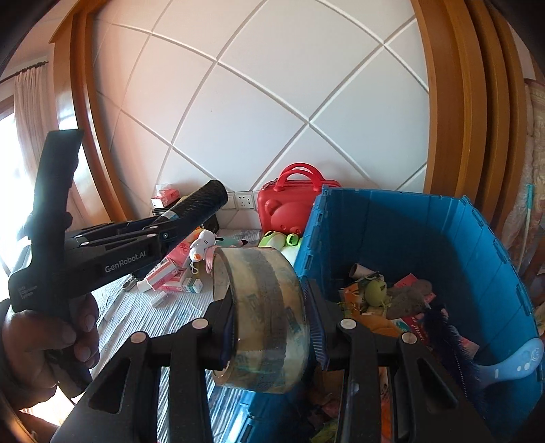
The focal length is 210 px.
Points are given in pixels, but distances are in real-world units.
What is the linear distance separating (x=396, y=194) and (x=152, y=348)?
53.5 cm

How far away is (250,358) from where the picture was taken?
0.086 m

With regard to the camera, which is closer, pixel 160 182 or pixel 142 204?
pixel 160 182

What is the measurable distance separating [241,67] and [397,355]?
2.715 ft

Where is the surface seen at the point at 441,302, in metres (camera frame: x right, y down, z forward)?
(0.459, 0.191, 0.405)

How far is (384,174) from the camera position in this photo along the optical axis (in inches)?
27.08

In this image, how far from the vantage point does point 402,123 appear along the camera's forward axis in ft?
1.833

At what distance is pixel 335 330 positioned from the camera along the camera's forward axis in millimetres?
76

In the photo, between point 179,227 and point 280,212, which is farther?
point 280,212

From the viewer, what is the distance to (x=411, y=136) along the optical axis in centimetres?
57.3

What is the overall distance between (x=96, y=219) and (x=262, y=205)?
1.175 m

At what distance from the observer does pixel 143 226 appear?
181mm

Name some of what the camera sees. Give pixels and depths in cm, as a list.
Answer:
- blue crate (443, 231): 43.1 cm
- tape roll (262, 317): 9.3 cm

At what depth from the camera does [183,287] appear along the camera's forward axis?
660mm

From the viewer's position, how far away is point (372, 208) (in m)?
0.482

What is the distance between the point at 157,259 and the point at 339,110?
71.0 cm

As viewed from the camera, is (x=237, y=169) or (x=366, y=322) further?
(x=237, y=169)

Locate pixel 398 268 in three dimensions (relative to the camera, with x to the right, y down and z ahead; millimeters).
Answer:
(375, 108, 532)
